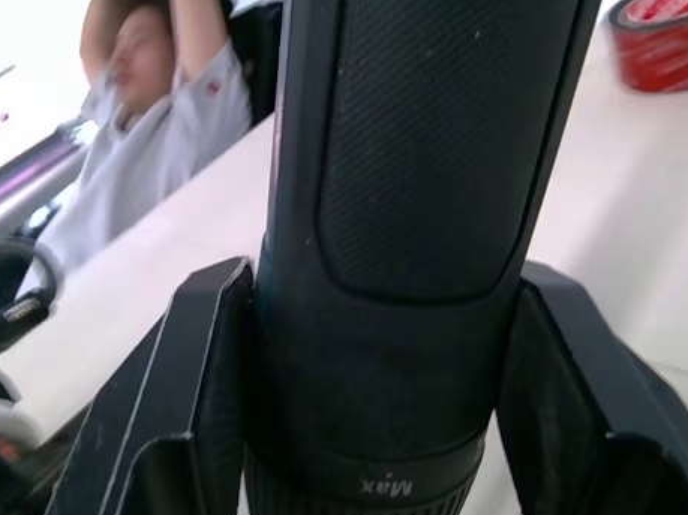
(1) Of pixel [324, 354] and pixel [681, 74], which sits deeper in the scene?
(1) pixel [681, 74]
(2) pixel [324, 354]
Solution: 1
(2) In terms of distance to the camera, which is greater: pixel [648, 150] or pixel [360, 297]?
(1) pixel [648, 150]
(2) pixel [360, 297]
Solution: 1
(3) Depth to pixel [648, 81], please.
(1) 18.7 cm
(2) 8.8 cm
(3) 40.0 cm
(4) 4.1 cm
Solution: 3
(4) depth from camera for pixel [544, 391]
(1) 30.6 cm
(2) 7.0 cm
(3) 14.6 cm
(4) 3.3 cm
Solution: 2
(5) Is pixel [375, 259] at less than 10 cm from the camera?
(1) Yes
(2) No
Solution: 1
